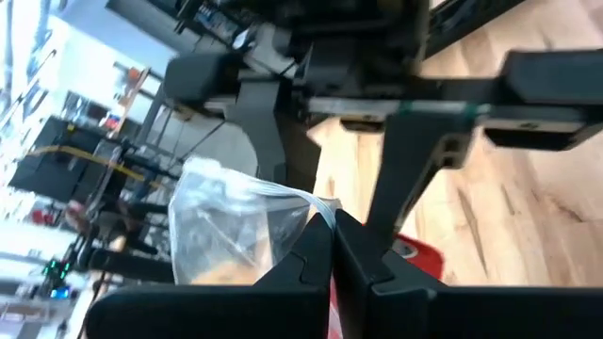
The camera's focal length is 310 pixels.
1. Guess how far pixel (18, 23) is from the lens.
393.4 cm
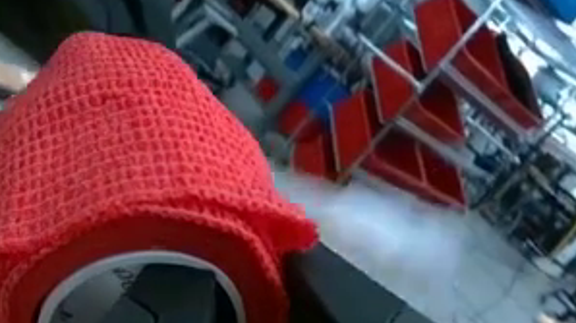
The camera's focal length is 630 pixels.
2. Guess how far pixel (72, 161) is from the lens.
8.9 cm
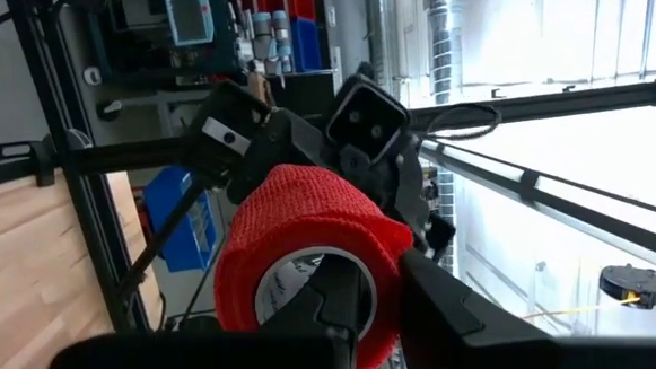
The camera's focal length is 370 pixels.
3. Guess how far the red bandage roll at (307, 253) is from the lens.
8.5 cm
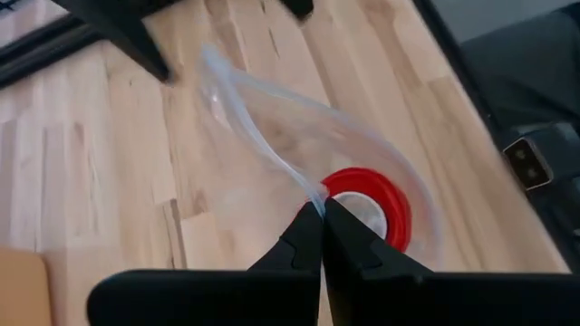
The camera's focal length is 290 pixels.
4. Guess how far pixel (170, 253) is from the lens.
35.7 cm
